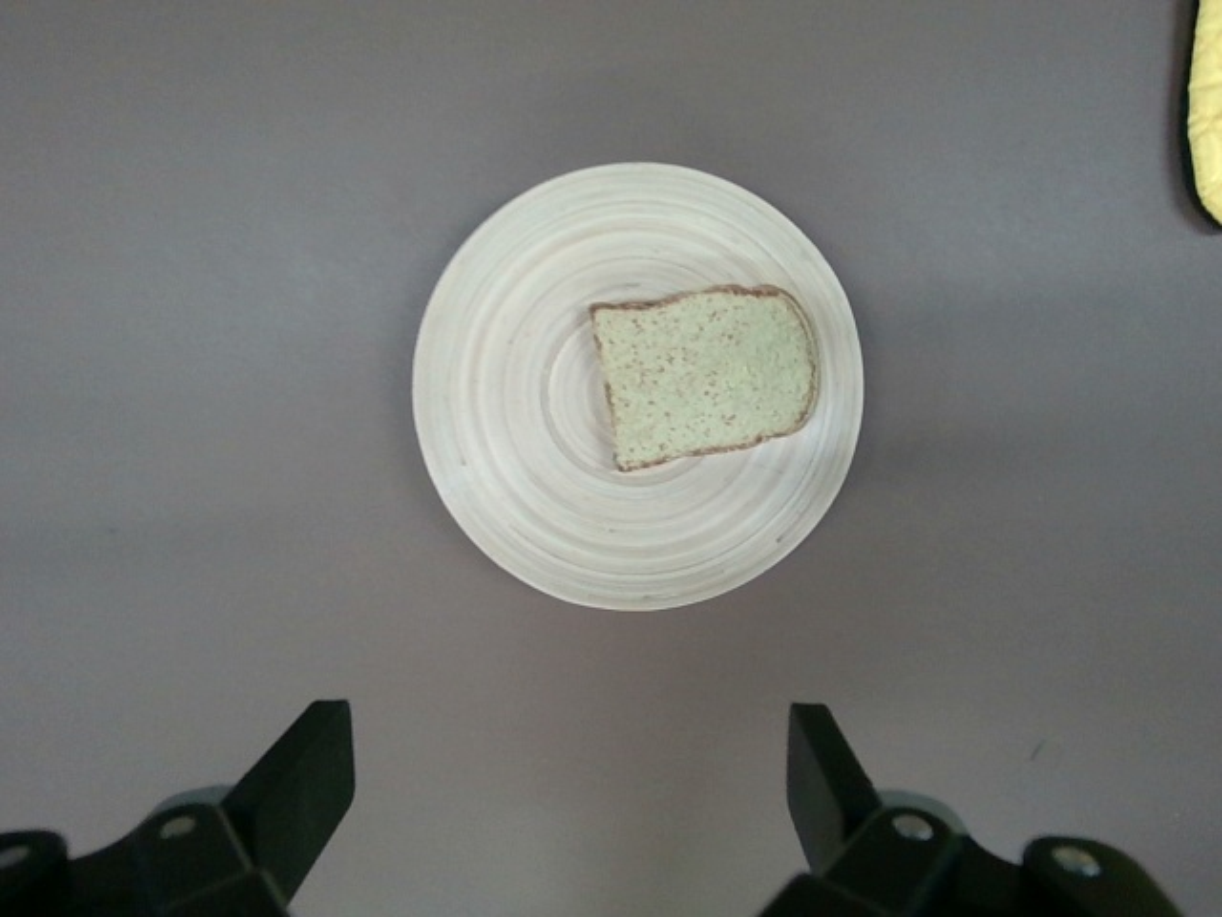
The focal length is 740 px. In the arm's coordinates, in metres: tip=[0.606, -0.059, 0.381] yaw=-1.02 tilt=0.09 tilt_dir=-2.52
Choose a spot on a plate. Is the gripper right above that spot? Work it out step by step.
Plate: at (506, 383)
Spot straight below the gripper: (599, 460)
Gap right in the image: about -0.061 m
Gap up in the image: about 0.057 m
Image right, in the arm's axes = (cos(yaw), sin(yaw)) = (cos(-1.02), sin(-1.02)) = (0.523, -0.852)
Image up, in the arm's axes = (-sin(yaw), cos(yaw)) = (0.852, 0.523)
Move = gap right * image right + gap up * image up = -0.061 * (0.523, -0.852) + 0.057 * (0.852, 0.523) = (0.017, 0.082) m
Goal = tip + move = (0.606, -0.059) + (0.017, 0.082) = (0.623, 0.023) m
Length of the move = sqrt(0.017^2 + 0.082^2) = 0.084 m
Lined up (within 0.02 m)? 0.084 >= 0.02, so no
